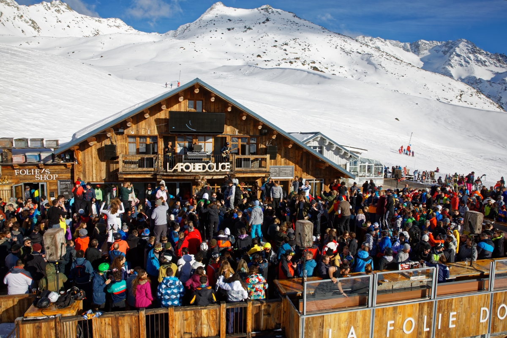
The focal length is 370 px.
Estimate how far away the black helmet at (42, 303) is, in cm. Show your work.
Endpoints: (36, 303), (50, 303)
Real size ~ 26.1 cm
Apparent size = 50 - 36 = 14 px
Distance = focal length * real size / apparent size = 370 * 26.1 / 14 = 689.8 cm
